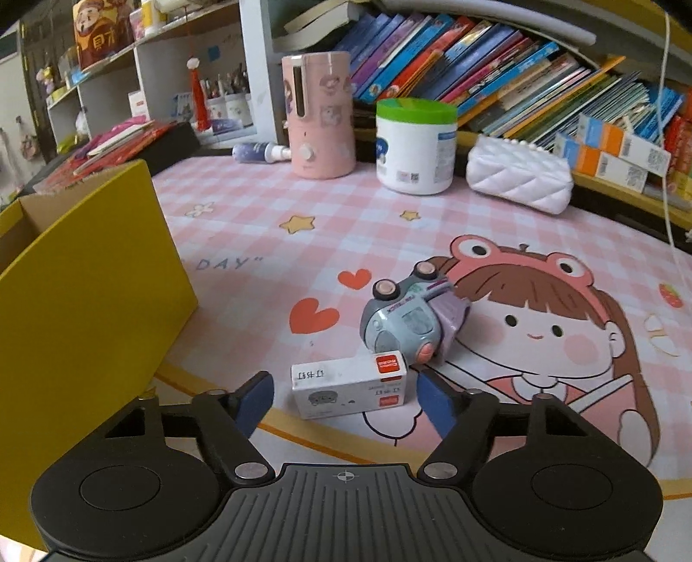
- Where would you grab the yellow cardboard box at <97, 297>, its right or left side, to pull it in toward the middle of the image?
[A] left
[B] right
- [B] right
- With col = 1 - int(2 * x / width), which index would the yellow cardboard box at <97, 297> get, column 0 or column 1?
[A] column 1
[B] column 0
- [A] column 1
